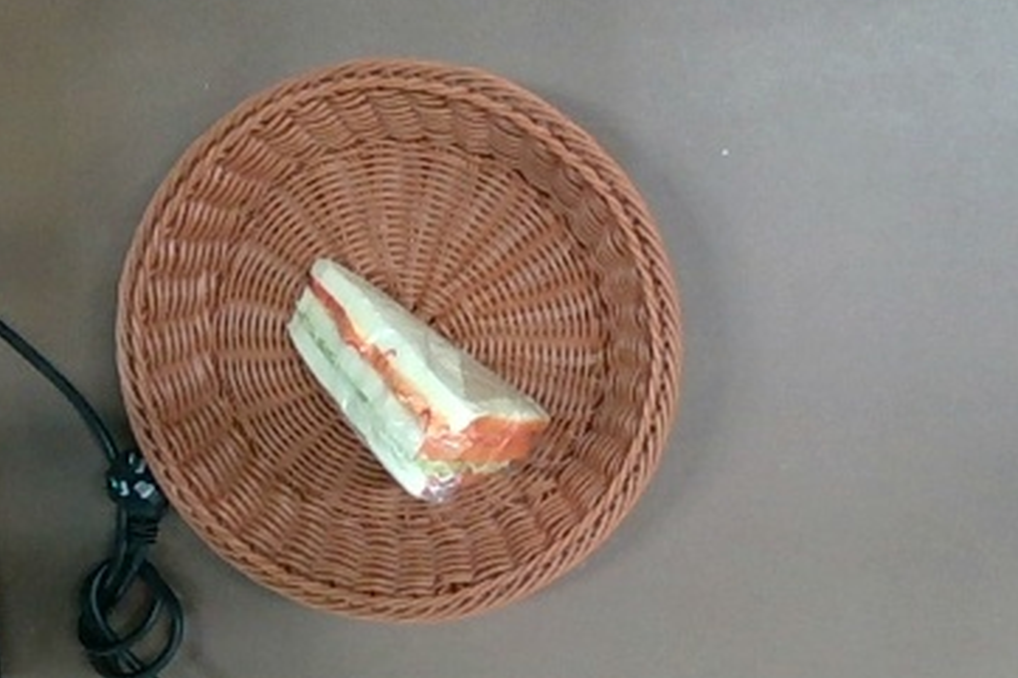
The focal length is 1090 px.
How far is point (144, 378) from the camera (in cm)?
56.7
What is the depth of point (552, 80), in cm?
59.1
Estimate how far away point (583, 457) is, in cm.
60.0
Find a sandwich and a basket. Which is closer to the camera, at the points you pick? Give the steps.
Sandwich: at (414, 381), depth ≈ 51.3 cm
Basket: at (246, 248), depth ≈ 59.4 cm
Depths: 51.3 < 59.4
Answer: sandwich
